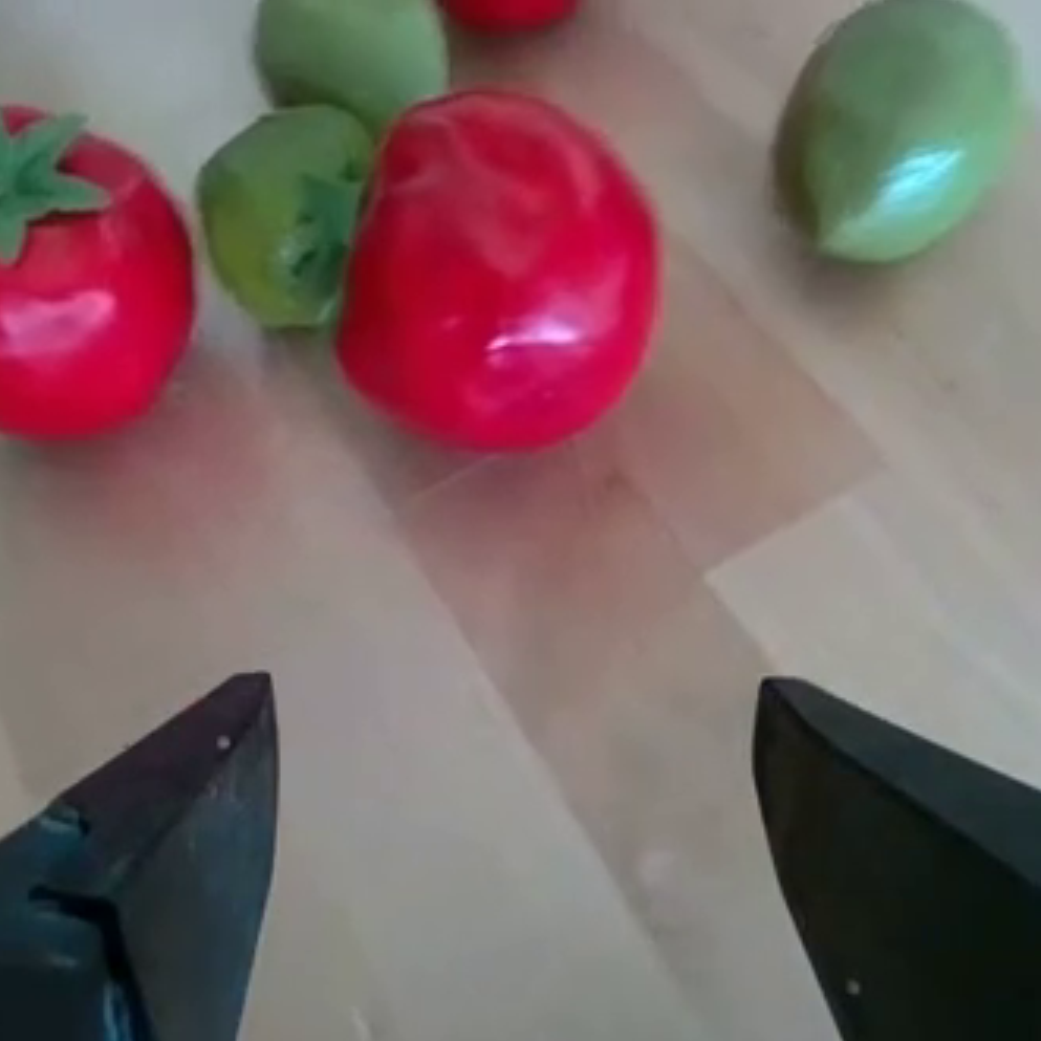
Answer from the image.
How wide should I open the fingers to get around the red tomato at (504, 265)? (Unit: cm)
5.7 cm
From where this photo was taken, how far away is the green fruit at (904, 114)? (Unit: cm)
20.8 cm
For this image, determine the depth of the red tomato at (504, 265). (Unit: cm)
18.1 cm
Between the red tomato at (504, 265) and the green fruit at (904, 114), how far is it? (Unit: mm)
96 mm
